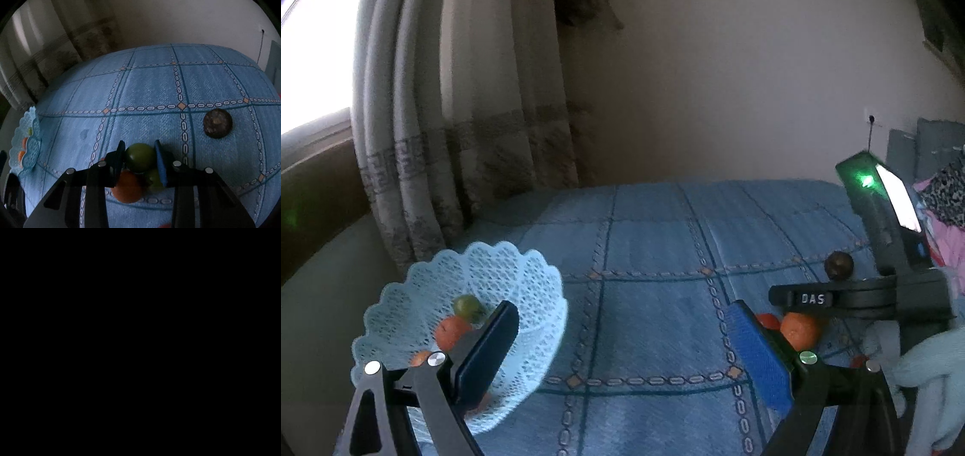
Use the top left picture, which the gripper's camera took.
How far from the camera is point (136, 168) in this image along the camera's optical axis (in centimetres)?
9.6

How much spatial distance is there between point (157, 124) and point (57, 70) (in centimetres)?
55.6

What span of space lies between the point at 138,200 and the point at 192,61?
283 millimetres

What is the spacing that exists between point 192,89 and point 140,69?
0.424 ft

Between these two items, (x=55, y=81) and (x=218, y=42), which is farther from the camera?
(x=218, y=42)

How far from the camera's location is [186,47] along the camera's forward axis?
27.1 centimetres

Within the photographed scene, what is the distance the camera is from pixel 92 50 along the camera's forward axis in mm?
562

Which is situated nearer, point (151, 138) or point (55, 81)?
point (151, 138)

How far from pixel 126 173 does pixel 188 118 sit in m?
0.107

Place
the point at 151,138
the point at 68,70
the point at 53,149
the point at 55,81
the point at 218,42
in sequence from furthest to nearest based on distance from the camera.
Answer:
the point at 218,42 → the point at 68,70 → the point at 55,81 → the point at 53,149 → the point at 151,138

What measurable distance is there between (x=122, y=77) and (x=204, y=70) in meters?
0.182

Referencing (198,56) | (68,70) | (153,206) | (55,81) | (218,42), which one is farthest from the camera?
(218,42)

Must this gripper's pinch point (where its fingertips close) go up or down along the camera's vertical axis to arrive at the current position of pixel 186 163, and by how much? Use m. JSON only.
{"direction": "down", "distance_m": 0.020}

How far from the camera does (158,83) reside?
192mm

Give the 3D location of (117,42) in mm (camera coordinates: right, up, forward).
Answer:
(-215, 706, 854)

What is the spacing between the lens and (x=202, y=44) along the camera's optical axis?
26.8 cm

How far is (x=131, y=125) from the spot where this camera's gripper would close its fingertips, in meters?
0.038

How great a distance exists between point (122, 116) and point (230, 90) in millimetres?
198

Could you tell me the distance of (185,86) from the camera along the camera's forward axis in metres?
0.172

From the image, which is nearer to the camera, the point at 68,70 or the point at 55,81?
the point at 55,81

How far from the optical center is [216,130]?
10.5cm

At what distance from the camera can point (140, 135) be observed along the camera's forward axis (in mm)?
145

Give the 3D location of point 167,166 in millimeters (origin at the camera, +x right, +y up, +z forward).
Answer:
(21, -38, 72)

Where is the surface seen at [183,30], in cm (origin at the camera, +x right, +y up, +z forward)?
(38.3, 74.5, 65.8)

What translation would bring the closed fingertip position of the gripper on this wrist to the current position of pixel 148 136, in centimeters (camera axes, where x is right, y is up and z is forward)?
(1.0, 0.8, 1.2)

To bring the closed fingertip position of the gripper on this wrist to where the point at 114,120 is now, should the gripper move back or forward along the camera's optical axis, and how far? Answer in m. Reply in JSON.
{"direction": "forward", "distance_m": 0.040}

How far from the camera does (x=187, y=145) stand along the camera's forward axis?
12.1cm
